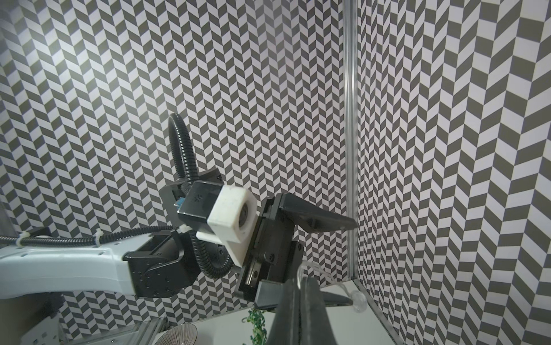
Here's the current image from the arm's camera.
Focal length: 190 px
distance from camera to the spot at x=275, y=11	21.7 in
the spot at x=283, y=23 camera range	22.1 in
the spot at x=435, y=297 distance to camera	16.6 in
